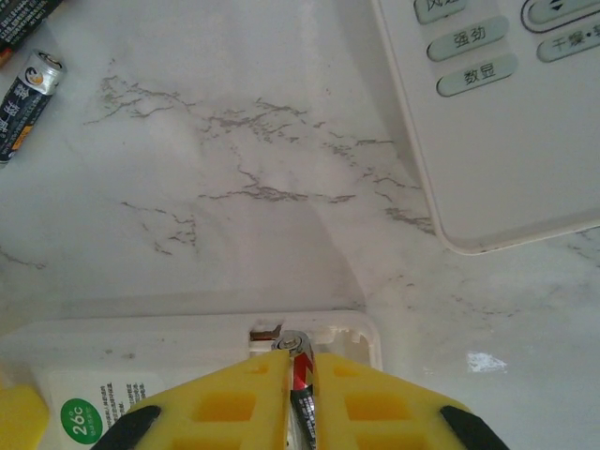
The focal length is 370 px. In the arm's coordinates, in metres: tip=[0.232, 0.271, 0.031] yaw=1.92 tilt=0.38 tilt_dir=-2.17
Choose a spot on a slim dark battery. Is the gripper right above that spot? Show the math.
Slim dark battery: pixel (300, 380)
Going straight down, the gripper lands at: (303, 367)
Error right in the image ≈ 0.000 m
Error up in the image ≈ -0.003 m
Image right, in the arm's axes = (cos(yaw), sin(yaw)) = (cos(1.92), sin(1.92)) = (-0.342, 0.940)
Image up, in the arm's axes = (-sin(yaw), cos(yaw)) = (-0.940, -0.342)
Move = error right × image right + error up × image up = 0.000 × (-0.342, 0.940) + (-0.003) × (-0.940, -0.342) = (0.003, 0.001) m
New position = tip + move = (0.232, 0.271) + (0.003, 0.001) = (0.235, 0.272) m
Length of the move = √(0.003² + 0.001²) = 0.003 m
Lined up (within 0.02 m)? 0.003 < 0.02, so yes
